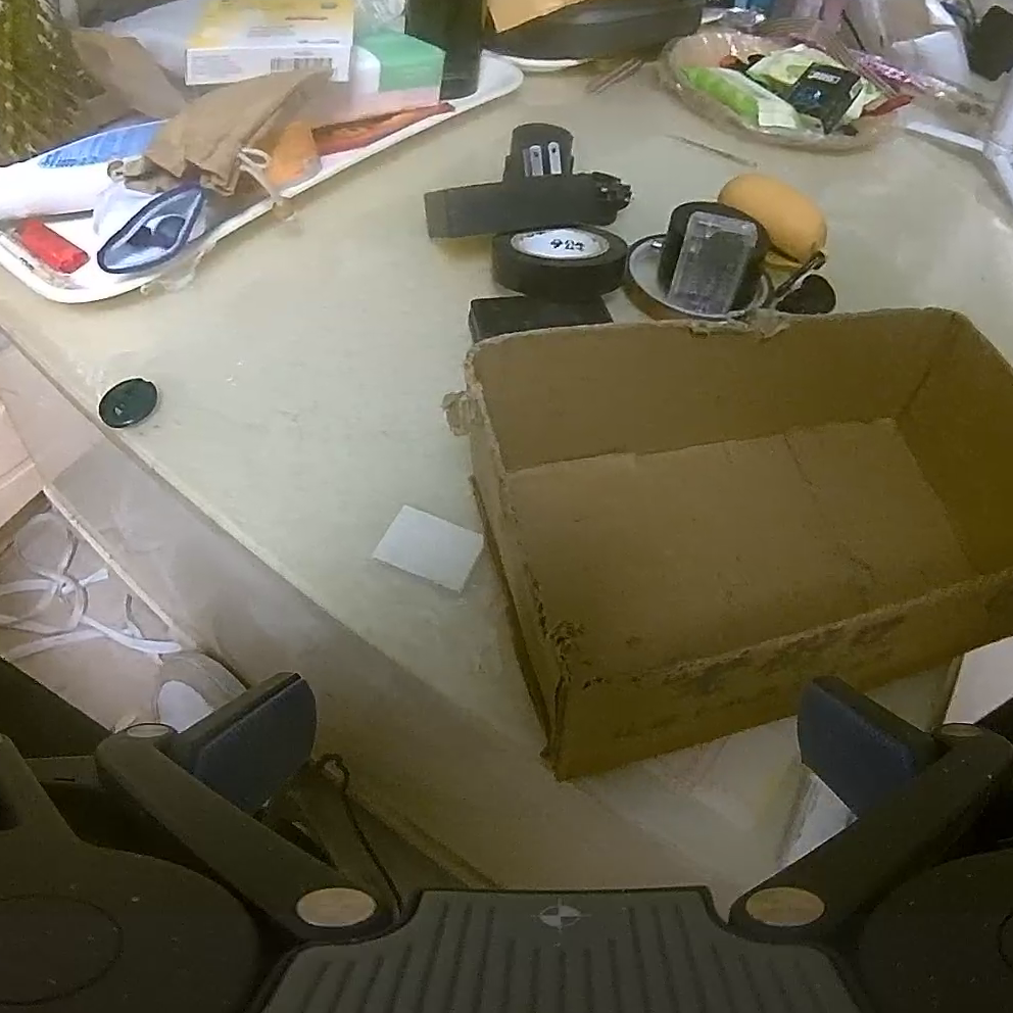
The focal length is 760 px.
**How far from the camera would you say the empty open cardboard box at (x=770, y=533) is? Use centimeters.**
31.0 cm

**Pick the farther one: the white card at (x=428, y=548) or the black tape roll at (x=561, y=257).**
The black tape roll

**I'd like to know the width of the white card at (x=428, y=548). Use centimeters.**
2.7 cm

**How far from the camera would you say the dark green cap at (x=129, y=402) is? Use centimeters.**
31.8 cm

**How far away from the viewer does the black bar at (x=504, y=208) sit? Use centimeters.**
38.7 cm

